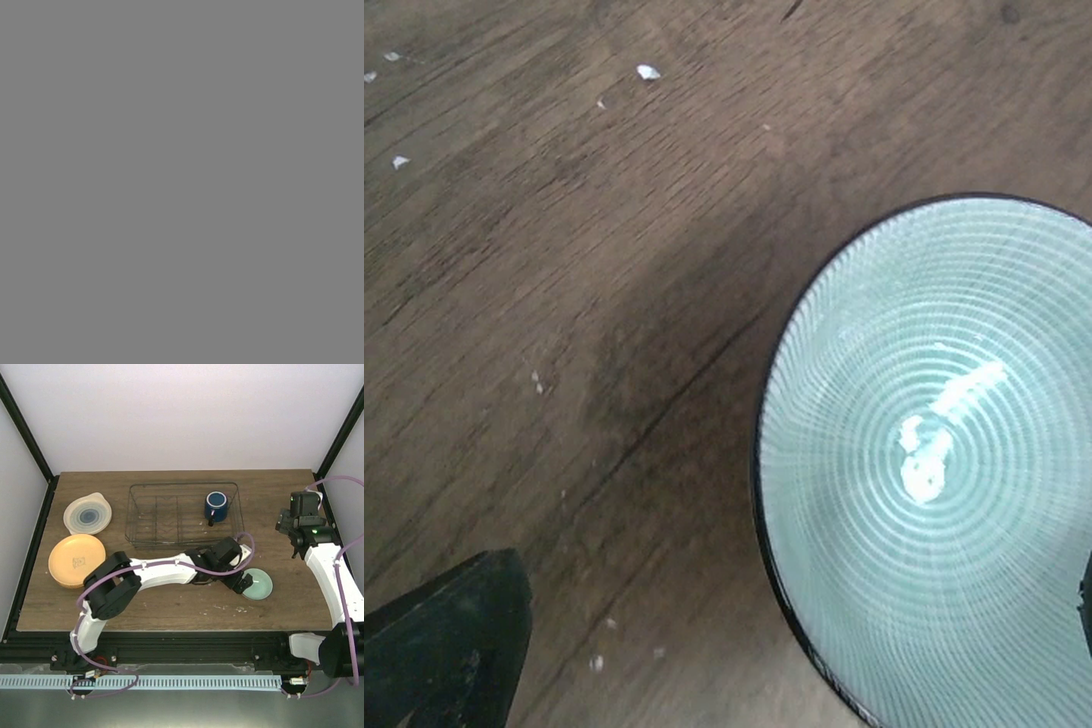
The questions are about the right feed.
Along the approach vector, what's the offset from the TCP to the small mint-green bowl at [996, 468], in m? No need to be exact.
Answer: Roughly 0.06 m ahead of the tips.
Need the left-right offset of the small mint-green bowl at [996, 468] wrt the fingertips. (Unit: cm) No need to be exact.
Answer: Probably 5 cm to the right.
